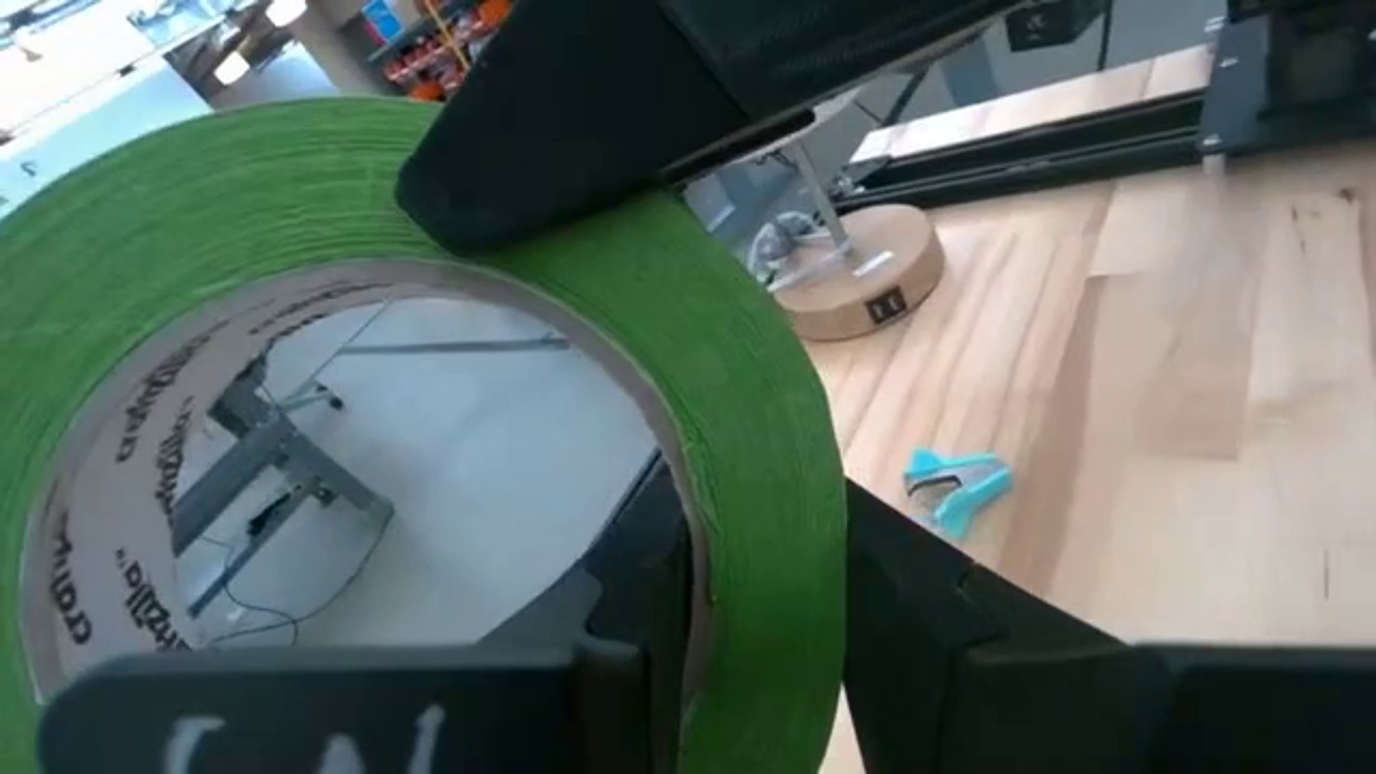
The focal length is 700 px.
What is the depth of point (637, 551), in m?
0.079
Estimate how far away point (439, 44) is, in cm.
303.3
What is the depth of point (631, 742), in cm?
5.4
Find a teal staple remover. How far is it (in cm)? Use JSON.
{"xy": [962, 482], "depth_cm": 38.9}
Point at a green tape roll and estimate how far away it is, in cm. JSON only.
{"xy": [241, 201], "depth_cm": 8.1}
